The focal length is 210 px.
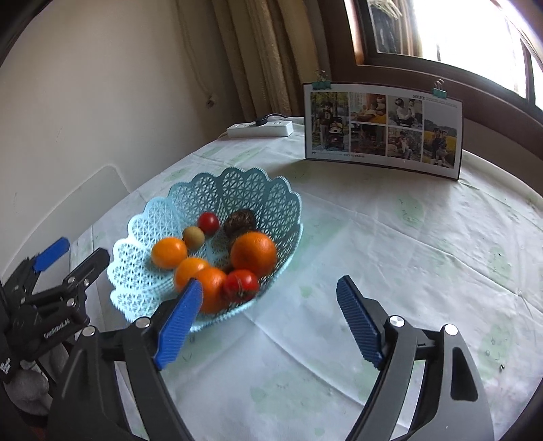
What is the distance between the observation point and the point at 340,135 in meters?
0.32

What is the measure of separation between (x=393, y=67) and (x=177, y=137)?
90.2 centimetres

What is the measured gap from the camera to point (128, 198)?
1.368 ft

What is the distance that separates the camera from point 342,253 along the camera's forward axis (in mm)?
204

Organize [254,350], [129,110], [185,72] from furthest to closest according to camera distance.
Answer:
[185,72]
[129,110]
[254,350]

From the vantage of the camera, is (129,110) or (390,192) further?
(129,110)

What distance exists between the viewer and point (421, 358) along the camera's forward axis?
51mm

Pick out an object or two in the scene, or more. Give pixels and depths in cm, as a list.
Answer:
- small brownish-green fruit [193, 236]: 23.0 cm
- light blue lattice basket [238, 190]: 26.8 cm
- white power strip [260, 129]: 49.6 cm
- photo board [384, 129]: 28.2 cm

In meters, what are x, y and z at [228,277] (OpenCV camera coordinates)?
(-0.031, 0.041, 0.151)

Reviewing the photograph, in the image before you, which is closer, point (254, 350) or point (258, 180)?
point (254, 350)

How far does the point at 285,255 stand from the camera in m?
0.16

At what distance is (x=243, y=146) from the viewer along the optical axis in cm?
47.7

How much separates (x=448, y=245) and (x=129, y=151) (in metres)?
0.90

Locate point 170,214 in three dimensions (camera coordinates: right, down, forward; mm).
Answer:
(-136, -13, 264)

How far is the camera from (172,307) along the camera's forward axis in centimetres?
8.1

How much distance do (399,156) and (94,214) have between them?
0.93 meters

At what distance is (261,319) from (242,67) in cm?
90.6

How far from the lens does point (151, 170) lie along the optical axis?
2.332ft
